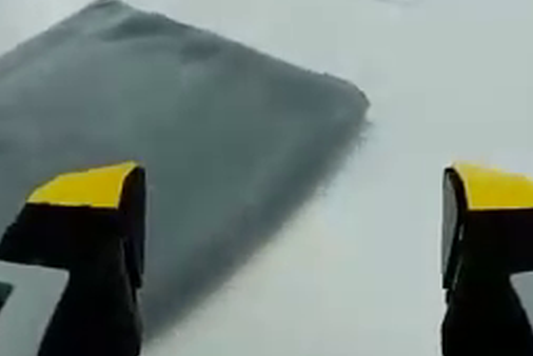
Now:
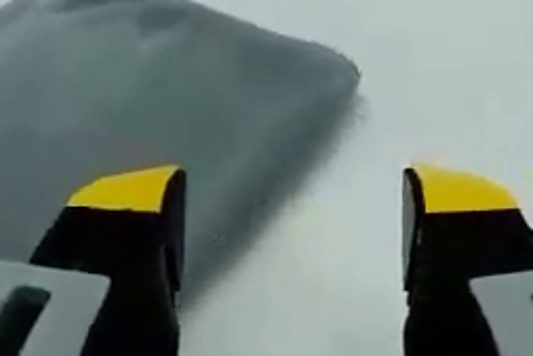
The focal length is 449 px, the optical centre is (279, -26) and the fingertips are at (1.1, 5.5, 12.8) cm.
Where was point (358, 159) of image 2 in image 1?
[366, 175]
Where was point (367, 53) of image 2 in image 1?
[375, 88]
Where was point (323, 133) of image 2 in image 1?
[335, 153]
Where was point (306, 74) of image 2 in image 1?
[324, 102]
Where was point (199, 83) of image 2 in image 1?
[234, 106]
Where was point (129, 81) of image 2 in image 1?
[172, 102]
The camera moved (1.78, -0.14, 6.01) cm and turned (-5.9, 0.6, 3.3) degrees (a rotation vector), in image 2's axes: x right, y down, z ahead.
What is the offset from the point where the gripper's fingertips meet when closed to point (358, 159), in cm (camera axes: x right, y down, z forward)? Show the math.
Same point in image 1: (366, 175)
Lens distortion: too large to triangulate
Depth ~ 19.6 cm
Right of the camera ~ 3.7 cm
Down from the camera ~ 8.7 cm
From the fingertips = (right, down, depth) - fingertips = (3.7, 8.7, 19.6) - (1.1, 5.5, 12.8) = (2.6, 3.2, 6.8) cm
Between the fingers? no
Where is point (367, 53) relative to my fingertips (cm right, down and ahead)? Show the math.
Same point in image 1: (375, 88)
Lens distortion: too large to triangulate
Depth ~ 25.4 cm
Right of the camera ~ 5.1 cm
Down from the camera ~ 4.6 cm
From the fingertips = (right, down, depth) - fingertips = (5.1, 4.6, 25.4) - (1.1, 5.5, 12.8) = (4.0, -0.9, 12.6) cm
Between the fingers? no
